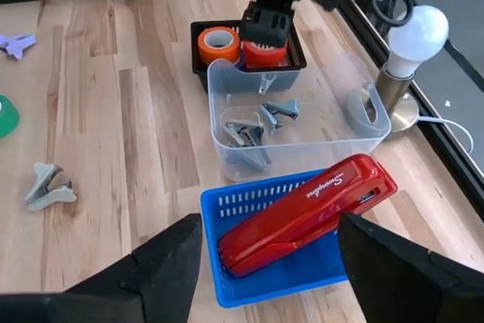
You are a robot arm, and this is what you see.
1. Trimming the picture strip by strip from its bottom, does the red stapler survive longer than the white bulb?
no
2. Which of the two gets the larger horizontal pixel coordinate, the orange roll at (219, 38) or the white bulb?
the white bulb
3. In the camera image, which side of the red stapler, left or right, is the one farther from the gripper?
right
4. With image rows numbered from the top starting at zero, is the row number of the red stapler larger than that of the orange roll?
yes
5. Suppose the image is mirrored across its vertical midline. Is the red stapler then left or right of centre?
left
